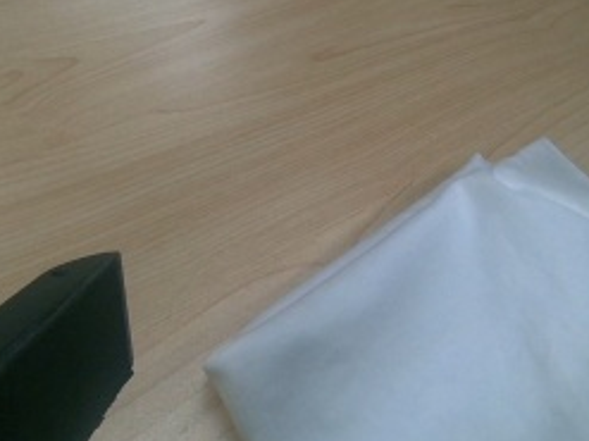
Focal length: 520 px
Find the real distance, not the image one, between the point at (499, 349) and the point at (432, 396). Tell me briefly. Around 3.3 centimetres, point to point.
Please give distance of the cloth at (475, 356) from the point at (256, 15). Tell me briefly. About 22.1 centimetres.
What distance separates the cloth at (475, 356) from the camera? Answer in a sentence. I'd say 18.3 centimetres.
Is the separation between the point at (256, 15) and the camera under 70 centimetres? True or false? True.
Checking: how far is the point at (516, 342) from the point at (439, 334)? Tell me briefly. Looks like 3.0 centimetres.
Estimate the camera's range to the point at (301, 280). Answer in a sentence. I'd say 20.4 centimetres.
